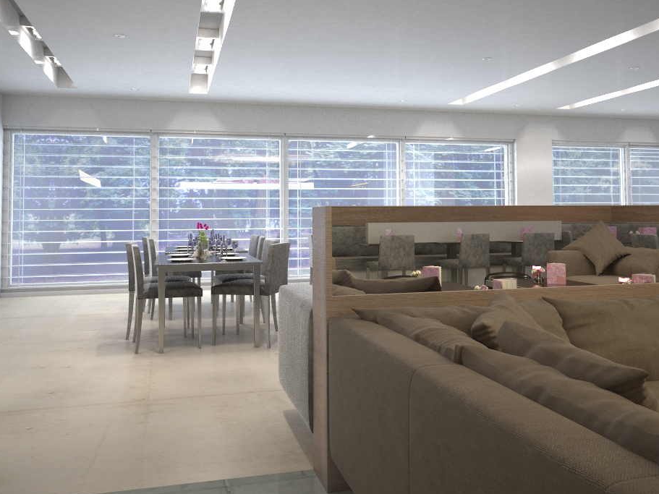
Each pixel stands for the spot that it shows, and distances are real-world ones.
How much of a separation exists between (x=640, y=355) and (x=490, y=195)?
7726 millimetres

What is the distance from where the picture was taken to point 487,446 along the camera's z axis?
1.14 metres

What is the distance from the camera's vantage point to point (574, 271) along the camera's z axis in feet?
8.36

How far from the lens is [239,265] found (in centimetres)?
478

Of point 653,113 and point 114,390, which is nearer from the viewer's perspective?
point 114,390

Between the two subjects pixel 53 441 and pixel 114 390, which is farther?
pixel 114 390

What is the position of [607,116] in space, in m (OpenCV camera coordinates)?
(4.36, -2.05, 9.80)

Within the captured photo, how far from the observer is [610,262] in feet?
8.49

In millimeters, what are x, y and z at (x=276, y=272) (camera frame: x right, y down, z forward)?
(-403, 191, 4945)

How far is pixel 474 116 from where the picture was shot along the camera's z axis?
9.41 m

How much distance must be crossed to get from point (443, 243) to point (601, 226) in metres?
0.69

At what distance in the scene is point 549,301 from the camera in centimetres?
234

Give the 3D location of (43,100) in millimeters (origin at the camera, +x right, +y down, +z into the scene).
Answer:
(-3604, -1837, 7987)

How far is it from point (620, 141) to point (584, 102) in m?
1.67

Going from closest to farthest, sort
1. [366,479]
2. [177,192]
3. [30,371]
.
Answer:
[366,479], [30,371], [177,192]

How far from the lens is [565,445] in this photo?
991 millimetres

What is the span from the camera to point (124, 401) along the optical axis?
138 inches

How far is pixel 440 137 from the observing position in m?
9.34

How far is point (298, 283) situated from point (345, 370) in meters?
6.86

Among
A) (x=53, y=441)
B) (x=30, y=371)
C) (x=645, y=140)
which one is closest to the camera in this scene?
(x=53, y=441)

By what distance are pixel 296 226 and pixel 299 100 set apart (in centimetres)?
177

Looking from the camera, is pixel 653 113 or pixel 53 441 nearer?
pixel 53 441

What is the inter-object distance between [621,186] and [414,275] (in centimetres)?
911
